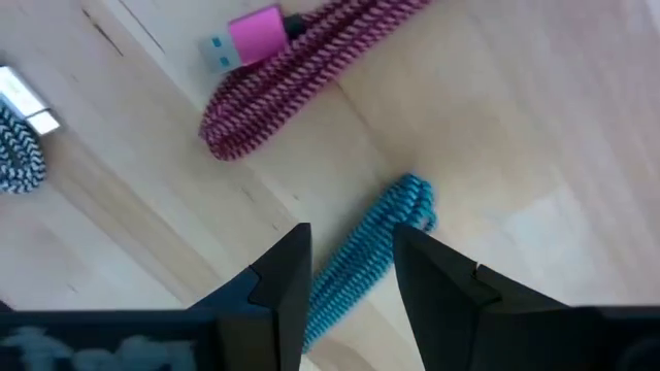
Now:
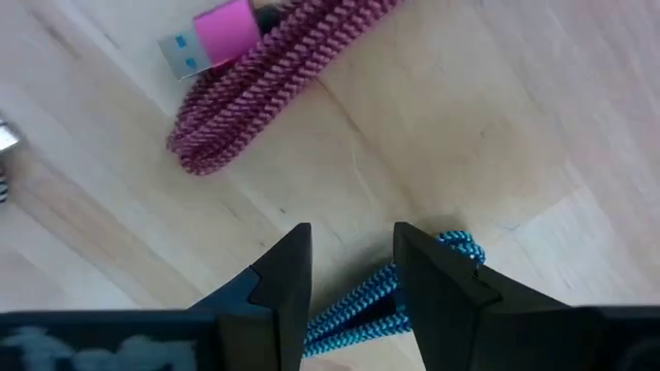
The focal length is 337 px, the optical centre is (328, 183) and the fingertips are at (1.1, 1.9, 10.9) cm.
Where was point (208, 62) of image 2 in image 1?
[240, 61]
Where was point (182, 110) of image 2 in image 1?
[212, 103]
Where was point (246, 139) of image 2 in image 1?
[272, 130]
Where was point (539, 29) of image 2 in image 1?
[528, 43]
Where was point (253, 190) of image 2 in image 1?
[271, 178]
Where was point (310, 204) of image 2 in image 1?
[321, 192]
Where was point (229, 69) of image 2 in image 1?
[258, 68]
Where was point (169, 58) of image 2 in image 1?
[205, 55]
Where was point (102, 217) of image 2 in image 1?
[129, 198]
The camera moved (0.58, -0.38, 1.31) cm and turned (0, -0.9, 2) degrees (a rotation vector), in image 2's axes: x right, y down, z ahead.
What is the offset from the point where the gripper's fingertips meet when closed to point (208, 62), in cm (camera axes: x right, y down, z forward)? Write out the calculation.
Same point in image 1: (240, 61)
Lens distortion: small
Corrected for the turn = (240, 61) rotated by (0, 0.9, -2) degrees = (241, 65)
Shift in x = 241 - 208 = 33 px
Pixels from centre = 241 - 328 = -87 px
Depth = (focal length · move right - pixels from centre · move ahead) / shift = (337 · 0.58 - (-87) · 1.31) / 33 = (195.46 - (-113.97)) / 33 = 309.43 / 33 = 9.4 cm
Right of the camera = (x - centre x) · depth / focal length = (208 - 328) · 9.4 / 337 = -3.3 cm
Down from the camera = (y - centre y) · depth / focal length = (62 - 183) · 9.4 / 337 = -3.4 cm
Offset = (right, down, depth) - fingertips = (-3.3, -3.4, 9.4) - (1.1, 1.9, 10.9) = (-4.4, -5.3, -1.5) cm
Would the fingertips close on that exact spot? no
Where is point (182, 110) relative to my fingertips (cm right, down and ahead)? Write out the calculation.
Same point in image 1: (212, 103)
Lens distortion: small
Corrected for the turn = (212, 103) rotated by (0, 0.9, -2) degrees = (215, 107)
Shift in x = 215 - 182 = 33 px
Pixels from centre = 215 - 328 = -113 px
Depth = (focal length · move right - pixels from centre · move ahead) / shift = (337 · 0.58 - (-113) · 1.31) / 33 = (195.46 - (-148.03)) / 33 = 343.49 / 33 = 10.4 cm
Right of the camera = (x - centre x) · depth / focal length = (182 - 328) · 10.4 / 337 = -4.5 cm
Down from the camera = (y - centre y) · depth / focal length = (110 - 183) · 10.4 / 337 = -2.3 cm
Offset = (right, down, depth) - fingertips = (-4.5, -2.3, 10.4) - (1.1, 1.9, 10.9) = (-5.6, -4.2, -0.5) cm
Would the fingertips close on that exact spot? no
